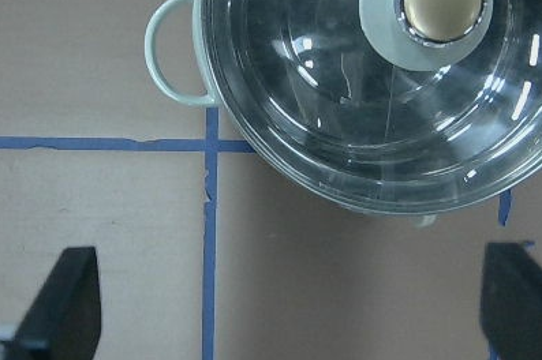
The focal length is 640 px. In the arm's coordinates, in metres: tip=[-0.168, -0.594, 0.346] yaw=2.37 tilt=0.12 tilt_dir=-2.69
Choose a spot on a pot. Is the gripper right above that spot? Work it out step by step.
Pot: pixel (410, 19)
Spot straight below the gripper: (257, 140)
Error right in the picture ~ 0.071 m
Error up in the picture ~ 0.066 m
Picture right, in the arm's axes = (cos(yaw), sin(yaw)) = (cos(2.37), sin(2.37)) = (-0.717, 0.697)
Picture up, in the arm's axes = (-sin(yaw), cos(yaw)) = (-0.697, -0.717)
Move = error right * picture right + error up * picture up = 0.071 * (-0.717, 0.697) + 0.066 * (-0.697, -0.717) = (-0.097, 0.002) m
New position = tip + move = (-0.168, -0.594) + (-0.097, 0.002) = (-0.265, -0.592) m
Length of the move = sqrt((-0.097)**2 + 0.002**2) = 0.097 m
Lined up (within 0.02 m)? 0.097 >= 0.02, so no
